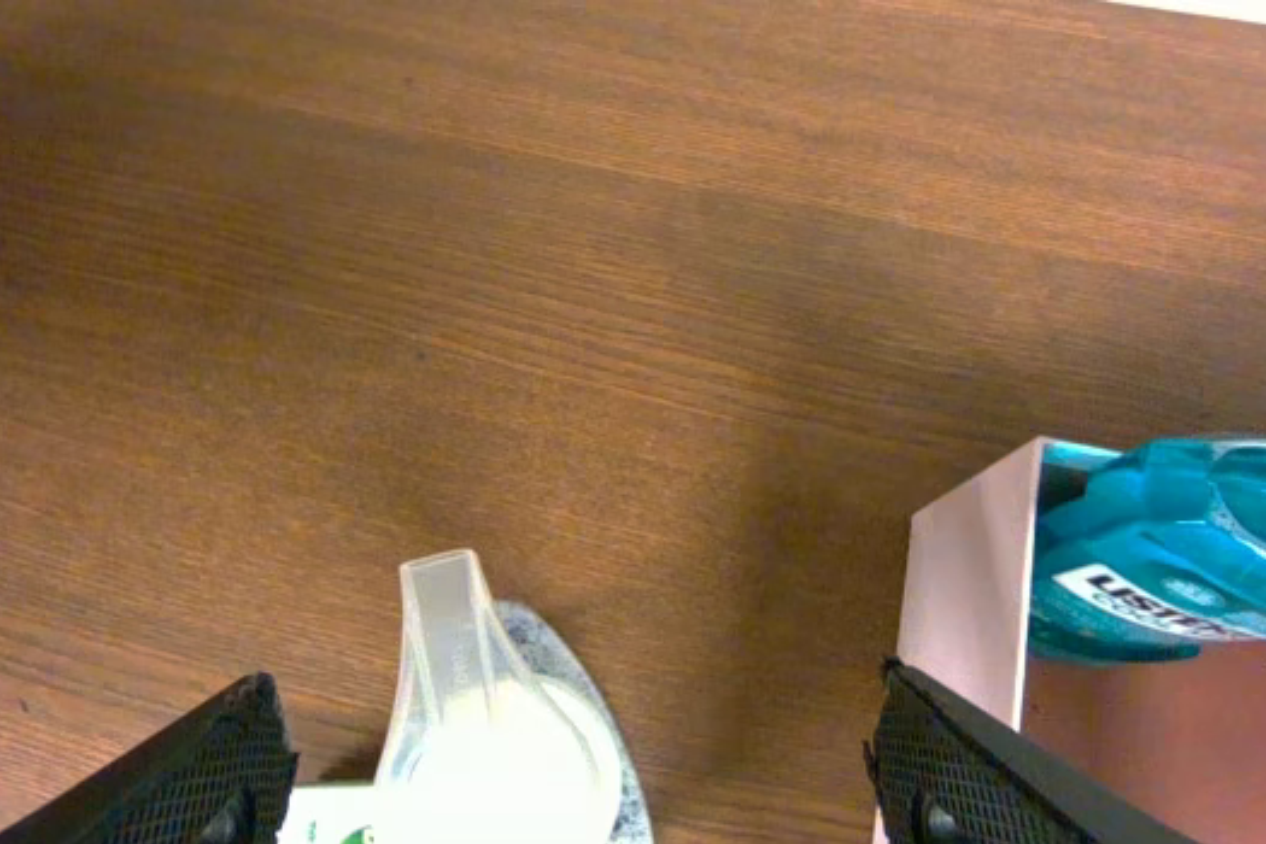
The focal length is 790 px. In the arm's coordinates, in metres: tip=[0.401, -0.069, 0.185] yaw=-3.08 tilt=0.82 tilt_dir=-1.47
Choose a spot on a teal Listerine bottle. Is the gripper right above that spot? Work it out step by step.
Teal Listerine bottle: at (1199, 553)
Going straight down, the gripper lands at: (605, 725)
Error right in the image ≈ 0.125 m
Error up in the image ≈ 0.033 m
Image right, in the arm's axes = (cos(yaw), sin(yaw)) = (cos(-3.08), sin(-3.08)) = (-0.998, -0.062)
Image up, in the arm's axes = (-sin(yaw), cos(yaw)) = (0.062, -0.998)
Move = error right * image right + error up * image up = 0.125 * (-0.998, -0.062) + 0.033 * (0.062, -0.998) = (-0.123, -0.041) m
New position = tip + move = (0.401, -0.069) + (-0.123, -0.041) = (0.278, -0.110) m
Length of the move = sqrt((-0.123)^2 + (-0.041)^2) = 0.130 m
Lined up (within 0.02 m)? 0.130 >= 0.02, so no
